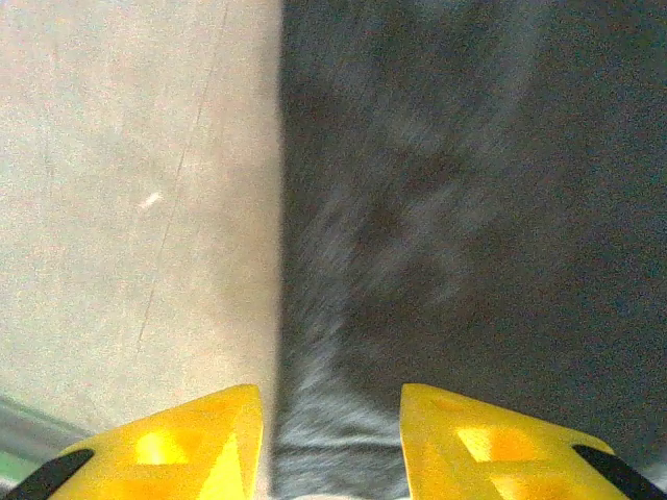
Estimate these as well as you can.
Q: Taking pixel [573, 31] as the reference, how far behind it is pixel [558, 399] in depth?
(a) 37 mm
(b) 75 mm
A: a
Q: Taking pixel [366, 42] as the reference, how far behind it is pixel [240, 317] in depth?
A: 27 mm.
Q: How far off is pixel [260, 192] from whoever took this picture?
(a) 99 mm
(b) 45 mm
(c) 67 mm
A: a
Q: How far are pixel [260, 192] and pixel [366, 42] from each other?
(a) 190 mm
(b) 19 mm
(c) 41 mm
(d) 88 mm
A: c
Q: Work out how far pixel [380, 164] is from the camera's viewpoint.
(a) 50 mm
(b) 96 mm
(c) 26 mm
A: b
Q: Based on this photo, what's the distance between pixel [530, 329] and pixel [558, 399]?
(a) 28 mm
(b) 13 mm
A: a
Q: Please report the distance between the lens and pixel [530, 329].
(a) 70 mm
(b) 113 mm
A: b
